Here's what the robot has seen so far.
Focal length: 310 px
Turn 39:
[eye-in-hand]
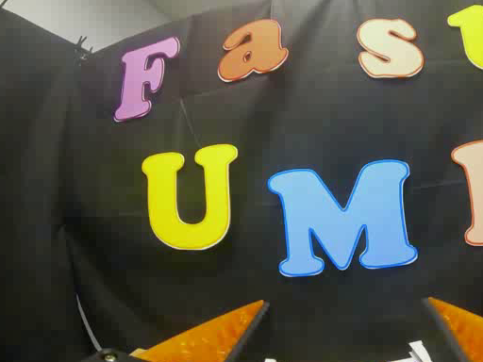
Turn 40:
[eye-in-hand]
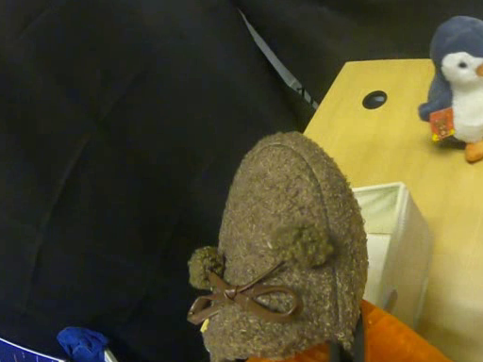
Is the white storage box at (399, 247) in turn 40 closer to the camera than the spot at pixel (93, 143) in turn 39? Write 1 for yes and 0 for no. 1
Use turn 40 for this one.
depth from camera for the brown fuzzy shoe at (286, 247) 11.5 centimetres
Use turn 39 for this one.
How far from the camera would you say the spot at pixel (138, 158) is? 106.9 centimetres
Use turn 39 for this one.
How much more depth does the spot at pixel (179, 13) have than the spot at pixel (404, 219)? 124.4 centimetres
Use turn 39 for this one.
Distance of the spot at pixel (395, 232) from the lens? 73.8 centimetres
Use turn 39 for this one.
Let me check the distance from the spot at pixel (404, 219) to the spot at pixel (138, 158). 89.5 centimetres
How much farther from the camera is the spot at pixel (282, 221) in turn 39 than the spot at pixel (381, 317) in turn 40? 75.3 centimetres
